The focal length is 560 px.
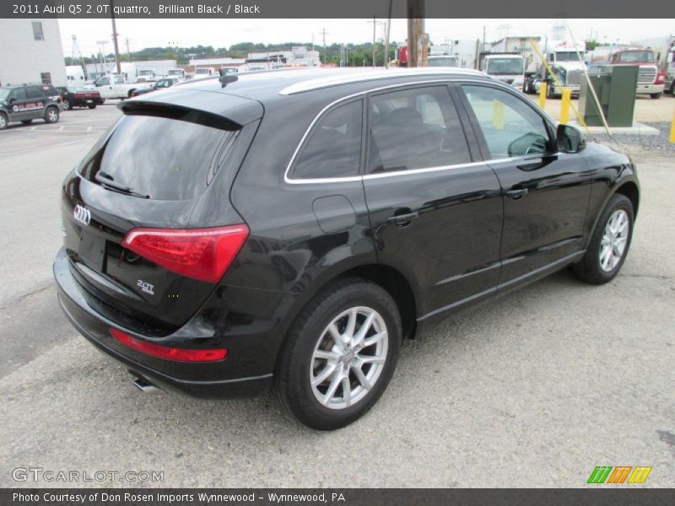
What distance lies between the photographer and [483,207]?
3.33 metres

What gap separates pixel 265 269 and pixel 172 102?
110cm

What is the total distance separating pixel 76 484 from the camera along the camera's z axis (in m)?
2.55

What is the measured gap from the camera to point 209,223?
2344mm

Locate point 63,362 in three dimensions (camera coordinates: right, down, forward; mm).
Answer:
(-1738, 694, 3555)

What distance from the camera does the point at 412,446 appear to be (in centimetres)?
278

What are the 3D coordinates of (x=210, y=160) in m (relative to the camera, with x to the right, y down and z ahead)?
(-0.57, -0.41, 2.51)

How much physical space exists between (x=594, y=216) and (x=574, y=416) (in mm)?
1882

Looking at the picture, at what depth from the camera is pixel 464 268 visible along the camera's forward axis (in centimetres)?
333

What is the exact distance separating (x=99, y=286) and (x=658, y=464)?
2.82 m

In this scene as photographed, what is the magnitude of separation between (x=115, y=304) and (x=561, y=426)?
235 cm

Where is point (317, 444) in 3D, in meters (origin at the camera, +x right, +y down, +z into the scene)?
(-0.10, 0.96, 2.83)

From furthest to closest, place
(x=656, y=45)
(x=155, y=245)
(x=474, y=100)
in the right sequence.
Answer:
(x=656, y=45)
(x=474, y=100)
(x=155, y=245)

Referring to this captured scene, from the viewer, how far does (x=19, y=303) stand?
4.44m

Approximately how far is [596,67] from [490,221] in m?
15.1

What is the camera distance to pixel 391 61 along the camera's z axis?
56219 mm

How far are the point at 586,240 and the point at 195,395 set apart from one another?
3.24 metres

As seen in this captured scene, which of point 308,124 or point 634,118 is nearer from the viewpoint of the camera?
point 308,124

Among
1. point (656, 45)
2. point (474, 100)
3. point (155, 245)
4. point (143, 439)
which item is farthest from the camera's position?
point (656, 45)

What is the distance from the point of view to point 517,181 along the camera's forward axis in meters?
3.55

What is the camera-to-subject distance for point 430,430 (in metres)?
2.89

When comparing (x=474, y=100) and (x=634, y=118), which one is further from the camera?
(x=634, y=118)

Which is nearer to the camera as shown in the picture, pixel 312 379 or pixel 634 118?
pixel 312 379
